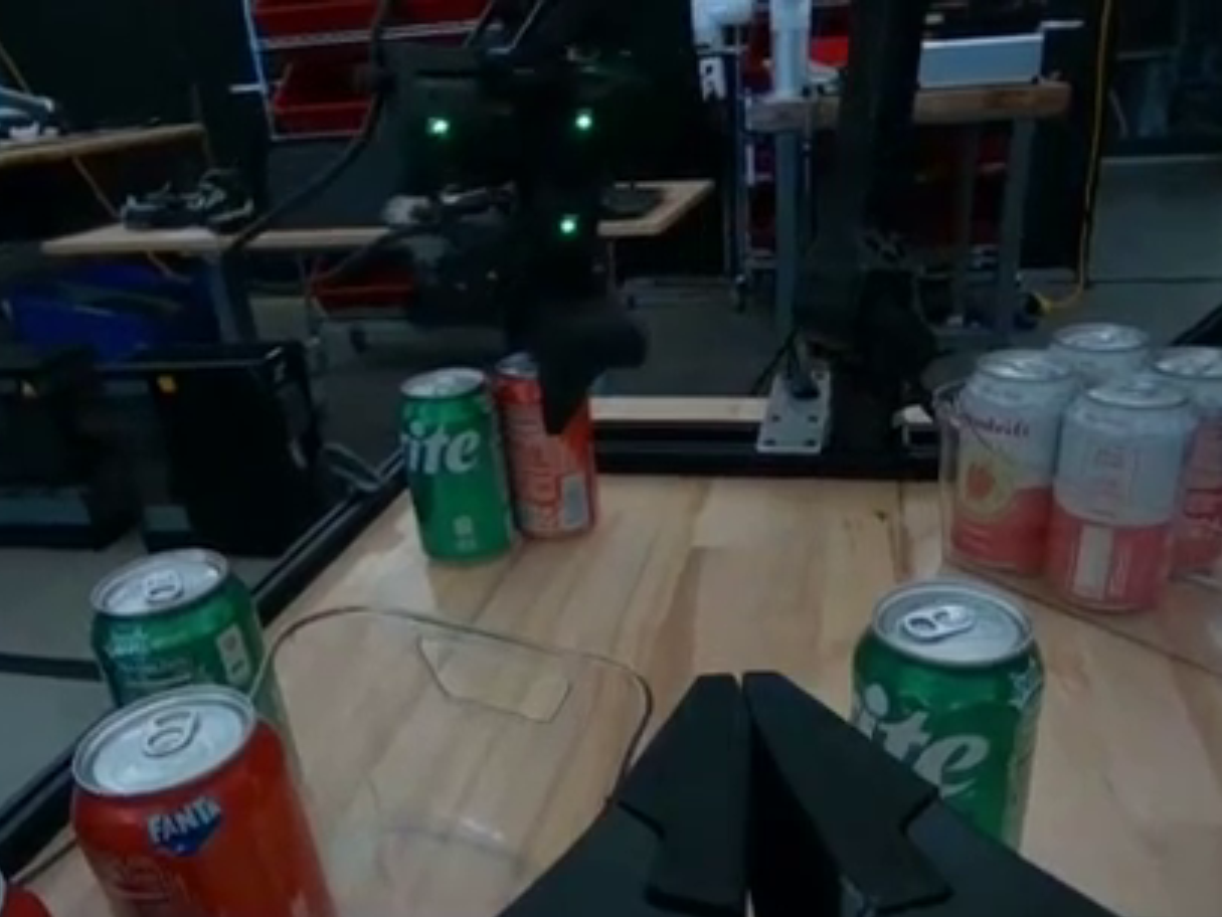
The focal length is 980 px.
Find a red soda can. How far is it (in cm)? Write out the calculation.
Position in the image: (1129, 420)
Edges: (1098, 606), (1136, 377)
Apparent span = sqrt((1136 - 1098)**2 + (606 - 377)**2) = 232 px
True span ~ 12.6 cm
Depth = focal length * true span / apparent span = 980 * 12.6 / 232 = 53.2 cm
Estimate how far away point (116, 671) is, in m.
0.394
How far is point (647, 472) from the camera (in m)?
0.789
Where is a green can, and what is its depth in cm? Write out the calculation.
Position in the image: (948, 677)
Edges: (855, 695), (1037, 720)
Apparent span = sqrt((1037 - 855)**2 + (720 - 695)**2) = 184 px
True span ~ 6.1 cm
Depth = focal length * true span / apparent span = 980 * 6.1 / 184 = 32.5 cm
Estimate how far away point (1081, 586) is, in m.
0.546
